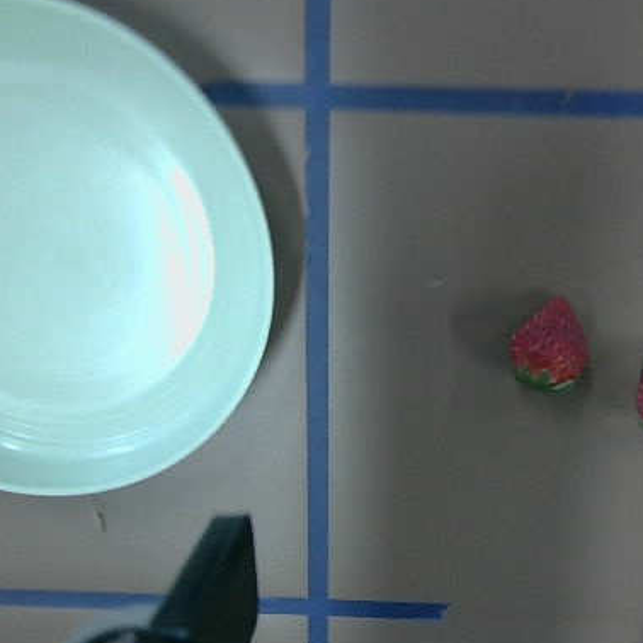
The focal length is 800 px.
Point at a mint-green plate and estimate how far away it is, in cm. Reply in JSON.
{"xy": [73, 257], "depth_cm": 33.0}
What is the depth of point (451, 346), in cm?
34.4
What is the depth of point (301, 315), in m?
0.340
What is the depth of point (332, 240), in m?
0.330
